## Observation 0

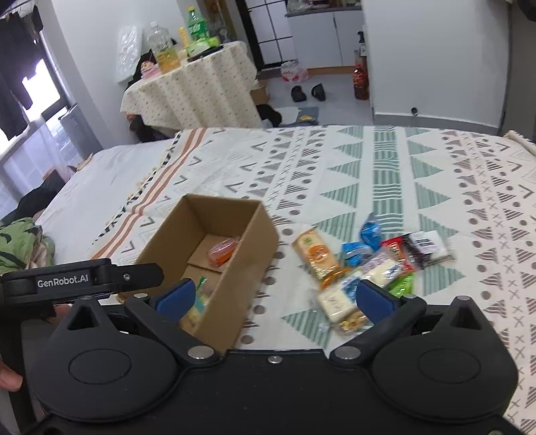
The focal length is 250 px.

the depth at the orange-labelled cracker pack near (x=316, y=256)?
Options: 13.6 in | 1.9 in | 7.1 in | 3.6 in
13.6 in

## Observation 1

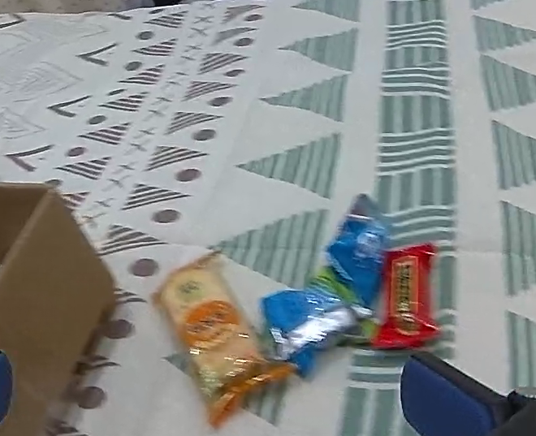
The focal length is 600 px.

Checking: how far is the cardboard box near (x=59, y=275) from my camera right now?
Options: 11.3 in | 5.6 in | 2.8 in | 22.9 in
11.3 in

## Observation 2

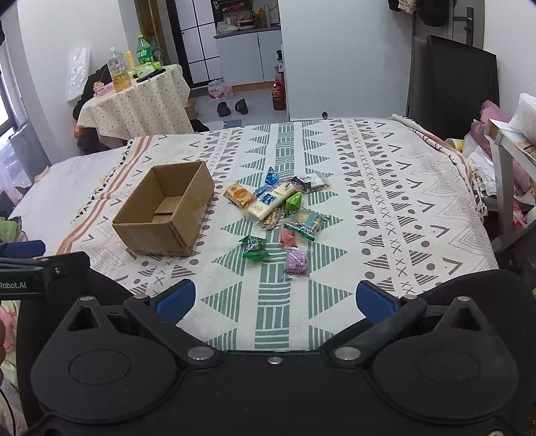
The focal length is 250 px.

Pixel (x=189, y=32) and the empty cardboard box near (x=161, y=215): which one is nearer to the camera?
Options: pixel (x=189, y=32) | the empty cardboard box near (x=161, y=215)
the empty cardboard box near (x=161, y=215)

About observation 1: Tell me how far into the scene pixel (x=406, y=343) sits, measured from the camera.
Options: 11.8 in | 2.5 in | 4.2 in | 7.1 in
11.8 in

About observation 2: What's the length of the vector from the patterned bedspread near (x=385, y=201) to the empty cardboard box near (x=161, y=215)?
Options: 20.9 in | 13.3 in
20.9 in

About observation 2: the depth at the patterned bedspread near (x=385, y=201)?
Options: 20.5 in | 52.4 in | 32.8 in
20.5 in

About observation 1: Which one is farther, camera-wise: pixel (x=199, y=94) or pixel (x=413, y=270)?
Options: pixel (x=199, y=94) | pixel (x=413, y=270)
pixel (x=199, y=94)

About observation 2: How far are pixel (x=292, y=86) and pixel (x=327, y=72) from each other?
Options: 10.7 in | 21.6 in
10.7 in

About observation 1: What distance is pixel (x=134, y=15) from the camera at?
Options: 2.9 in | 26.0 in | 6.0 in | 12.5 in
26.0 in

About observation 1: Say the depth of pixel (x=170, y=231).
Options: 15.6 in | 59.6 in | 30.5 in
15.6 in

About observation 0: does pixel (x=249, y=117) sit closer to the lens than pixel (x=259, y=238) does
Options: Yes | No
No

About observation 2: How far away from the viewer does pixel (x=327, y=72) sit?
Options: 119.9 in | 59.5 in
59.5 in

